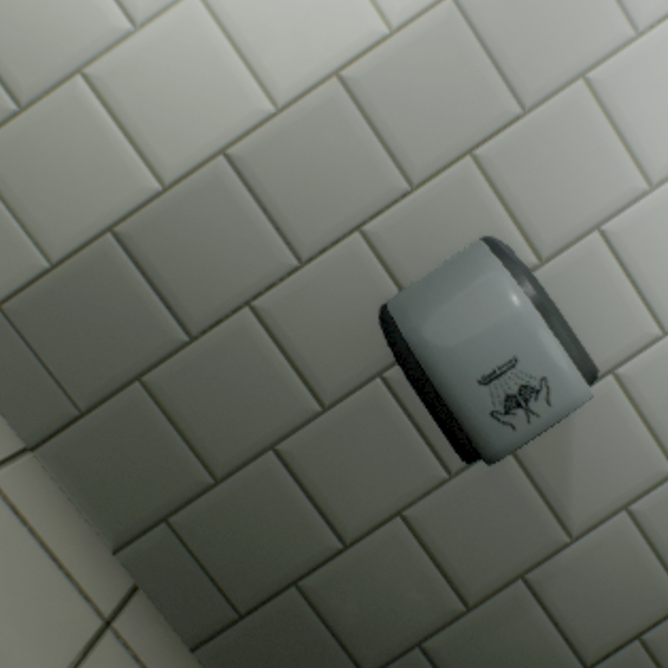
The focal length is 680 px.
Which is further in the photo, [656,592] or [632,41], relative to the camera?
[656,592]

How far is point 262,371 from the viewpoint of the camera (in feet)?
4.37

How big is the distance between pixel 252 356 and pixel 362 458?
29cm

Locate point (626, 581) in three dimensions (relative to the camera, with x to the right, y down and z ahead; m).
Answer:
(0.60, 0.50, 1.31)

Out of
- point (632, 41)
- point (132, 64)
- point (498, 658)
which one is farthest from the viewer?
point (498, 658)

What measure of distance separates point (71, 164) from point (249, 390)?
52 cm

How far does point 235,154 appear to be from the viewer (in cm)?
128

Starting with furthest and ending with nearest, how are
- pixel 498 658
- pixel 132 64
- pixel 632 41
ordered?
1. pixel 498 658
2. pixel 132 64
3. pixel 632 41

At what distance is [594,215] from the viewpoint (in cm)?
122

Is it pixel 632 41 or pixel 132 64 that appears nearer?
pixel 632 41

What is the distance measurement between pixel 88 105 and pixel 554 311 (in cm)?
90

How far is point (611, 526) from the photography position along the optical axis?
4.26 feet

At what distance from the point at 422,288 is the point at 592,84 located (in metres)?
0.49

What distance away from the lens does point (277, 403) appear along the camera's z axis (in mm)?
1338

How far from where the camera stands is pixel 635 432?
1.27 metres

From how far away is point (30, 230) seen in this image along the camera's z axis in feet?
4.41

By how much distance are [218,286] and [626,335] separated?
0.78 metres

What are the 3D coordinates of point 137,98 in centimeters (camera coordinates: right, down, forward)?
(-34, -42, 129)

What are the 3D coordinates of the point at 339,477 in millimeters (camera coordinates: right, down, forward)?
(19, 279, 1345)

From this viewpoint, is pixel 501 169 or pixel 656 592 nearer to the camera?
pixel 501 169

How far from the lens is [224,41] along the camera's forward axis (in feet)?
4.12

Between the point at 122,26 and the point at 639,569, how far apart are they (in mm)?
1418

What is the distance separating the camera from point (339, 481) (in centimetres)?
135
